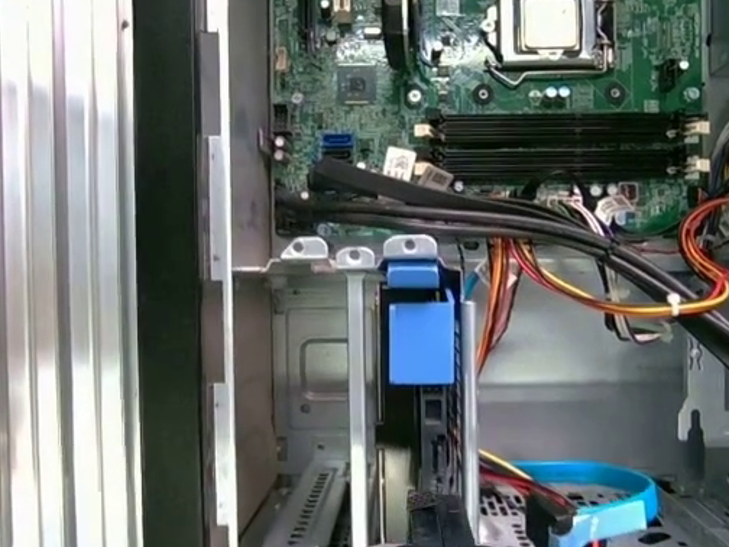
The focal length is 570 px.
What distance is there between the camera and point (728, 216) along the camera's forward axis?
0.958 feet

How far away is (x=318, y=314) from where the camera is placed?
1.119ft

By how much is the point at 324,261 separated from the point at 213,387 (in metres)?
0.052

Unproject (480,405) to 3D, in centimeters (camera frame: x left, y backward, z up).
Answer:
(-6.9, -33.5, -7.9)

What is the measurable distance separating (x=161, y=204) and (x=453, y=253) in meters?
0.173

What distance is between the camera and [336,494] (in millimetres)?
285

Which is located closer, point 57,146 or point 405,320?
point 405,320

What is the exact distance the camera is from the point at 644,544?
10.05 inches

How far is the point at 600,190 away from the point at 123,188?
0.918ft

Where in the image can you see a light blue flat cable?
[608,523]

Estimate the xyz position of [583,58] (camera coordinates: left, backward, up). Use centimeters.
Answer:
(-12.2, -31.4, 12.0)

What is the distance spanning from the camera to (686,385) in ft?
0.887

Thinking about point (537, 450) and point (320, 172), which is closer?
point (320, 172)

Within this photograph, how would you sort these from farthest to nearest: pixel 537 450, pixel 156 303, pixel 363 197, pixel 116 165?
pixel 116 165
pixel 537 450
pixel 363 197
pixel 156 303

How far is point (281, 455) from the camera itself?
33.9 centimetres

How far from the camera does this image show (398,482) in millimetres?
186

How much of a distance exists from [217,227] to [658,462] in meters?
0.295

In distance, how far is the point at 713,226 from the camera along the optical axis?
0.296 m
